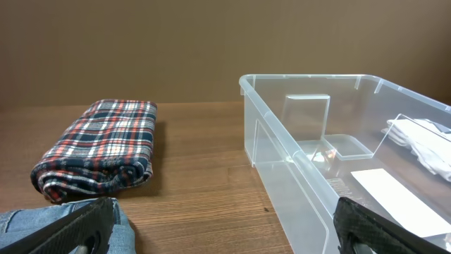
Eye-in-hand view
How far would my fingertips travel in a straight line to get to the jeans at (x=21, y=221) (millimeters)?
222
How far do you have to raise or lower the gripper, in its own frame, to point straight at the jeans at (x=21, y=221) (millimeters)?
down 95
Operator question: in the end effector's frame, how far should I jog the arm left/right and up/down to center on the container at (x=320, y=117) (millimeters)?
right 188, down 111
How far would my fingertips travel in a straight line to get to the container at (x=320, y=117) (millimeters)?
413
